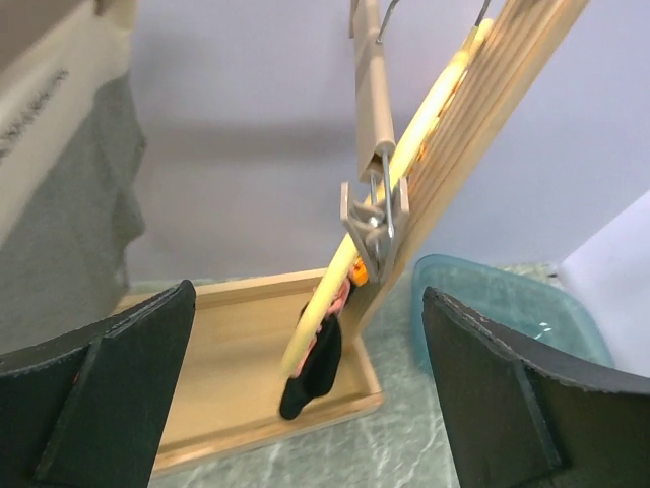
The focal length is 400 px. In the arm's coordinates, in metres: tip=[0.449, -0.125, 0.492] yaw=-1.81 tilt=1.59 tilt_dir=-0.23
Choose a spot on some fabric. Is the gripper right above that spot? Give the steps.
Fabric: pixel (71, 134)
Going straight down, the gripper lands: below the picture
Error right in the picture: about -0.152 m
Error up in the picture: about 0.143 m
Picture right, in the arm's axes = (cos(yaw), sin(yaw)) = (cos(-1.81), sin(-1.81)) = (-0.237, -0.972)
Picture up, in the arm's axes = (-sin(yaw), cos(yaw)) = (0.972, -0.237)
Move = error right * picture right + error up * picture up = -0.152 * (-0.237, -0.972) + 0.143 * (0.972, -0.237) = (0.175, 0.114) m
Goal = tip + move = (0.449, -0.125) + (0.175, 0.114) = (0.624, -0.011) m
Distance to move = sqrt(0.175^2 + 0.114^2) = 0.209 m
Lined up (within 0.02 m)? 0.209 >= 0.02, so no
